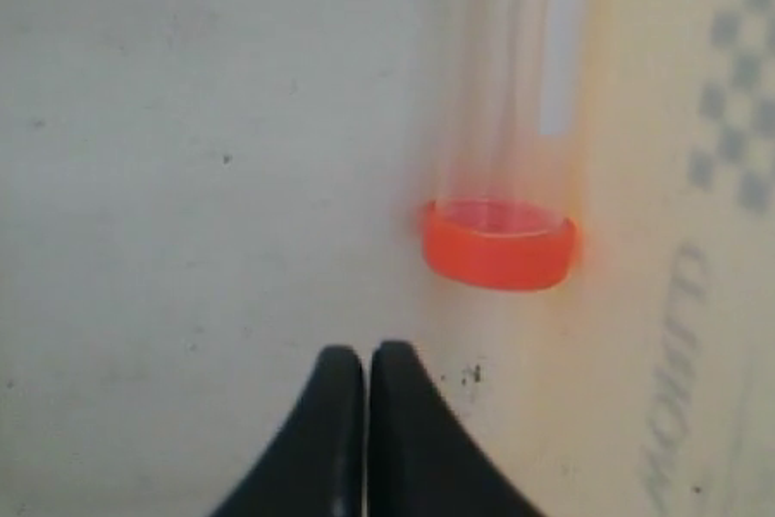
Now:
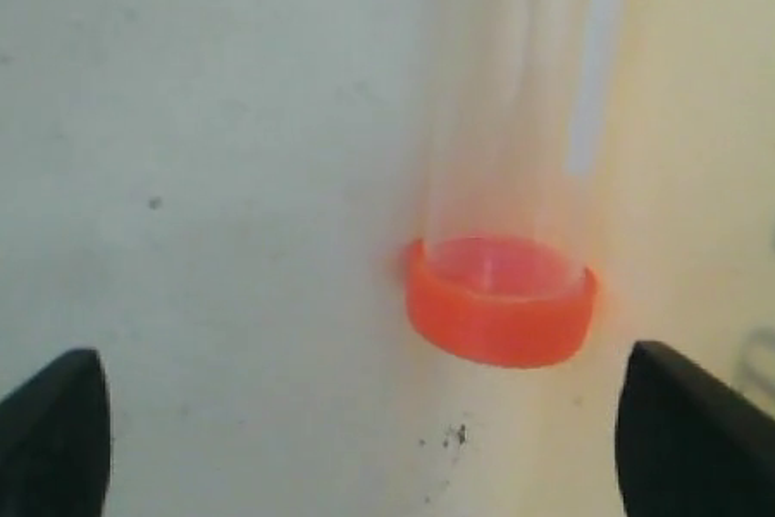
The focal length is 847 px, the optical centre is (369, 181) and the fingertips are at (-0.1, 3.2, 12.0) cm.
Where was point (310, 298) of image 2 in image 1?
[344, 242]
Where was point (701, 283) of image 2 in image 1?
[646, 216]
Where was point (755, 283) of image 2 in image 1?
[679, 209]
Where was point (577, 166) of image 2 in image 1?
[555, 133]
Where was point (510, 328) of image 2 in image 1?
[506, 257]
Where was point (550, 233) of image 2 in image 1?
[533, 185]
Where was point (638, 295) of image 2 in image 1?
[605, 233]
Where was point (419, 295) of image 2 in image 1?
[432, 238]
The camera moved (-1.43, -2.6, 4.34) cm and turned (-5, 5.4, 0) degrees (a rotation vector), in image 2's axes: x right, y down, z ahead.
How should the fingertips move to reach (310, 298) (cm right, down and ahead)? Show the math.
Match in image 1: (344, 242)
Lens distortion: small
Corrected for the turn = (344, 242) rotated by (5, -5.4, 0) degrees = (264, 168)
Parallax in y = 168 - 298 = -130 px
Pixels from centre = 168 - 181 = -13 px
Depth = (focal length × move down - pixels from centre × move ahead) / parallax = (847 × (-2.6) - (-13) × 4.34) / (-130) = (-2202.2 - (-56.42)) / (-130) = -2145.78 / (-130) = 16.5 cm
Right of the camera = (x - centre x) × depth / focal length = (310 - 369) × 16.5 / 847 = -1.1 cm
Down from the camera = (y - centre y) × depth / focal length = (298 - 181) × 16.5 / 847 = 2.3 cm
Offset = (right, down, depth) - fingertips = (-1.1, 2.3, 16.5) - (-0.1, 3.2, 12.0) = (-1.0, -0.9, 4.5) cm
Between the fingers? no
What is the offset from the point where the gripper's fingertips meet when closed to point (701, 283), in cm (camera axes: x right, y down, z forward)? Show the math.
Match in image 1: (646, 216)
Lens distortion: small
Corrected for the turn = (646, 216) rotated by (5, -5.4, 0) degrees = (560, 142)
Parallax in x = 560 - 701 = -141 px
Pixels from centre = 560 - 369 = 191 px
Depth = (focal length × move right - pixels from centre × move ahead) / parallax = (847 × (-1.43) - 191 × 4.34) / (-141) = (-1211.21 - 828.94) / (-141) = -2040.15 / (-141) = 14.5 cm
Right of the camera = (x - centre x) × depth / focal length = (701 - 369) × 14.5 / 847 = 5.7 cm
Down from the camera = (y - centre y) × depth / focal length = (283 - 181) × 14.5 / 847 = 1.7 cm
Offset = (right, down, depth) - fingertips = (5.7, 1.7, 14.5) - (-0.1, 3.2, 12.0) = (5.8, -1.5, 2.5) cm
Between the fingers? no
